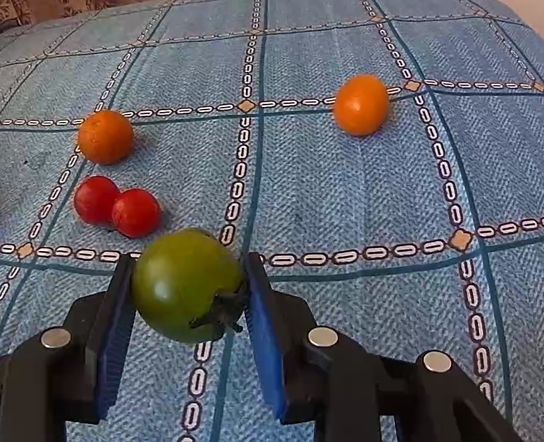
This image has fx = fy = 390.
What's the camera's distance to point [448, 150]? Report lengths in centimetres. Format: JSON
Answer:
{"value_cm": 22.2}
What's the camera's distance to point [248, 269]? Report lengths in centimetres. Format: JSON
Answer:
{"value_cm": 11.1}
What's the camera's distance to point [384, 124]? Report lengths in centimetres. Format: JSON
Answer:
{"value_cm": 24.7}
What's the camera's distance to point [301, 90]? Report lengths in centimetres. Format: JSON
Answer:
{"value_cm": 28.1}
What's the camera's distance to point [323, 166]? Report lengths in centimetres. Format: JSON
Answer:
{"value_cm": 23.4}
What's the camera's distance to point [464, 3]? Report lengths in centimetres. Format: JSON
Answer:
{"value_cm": 36.0}
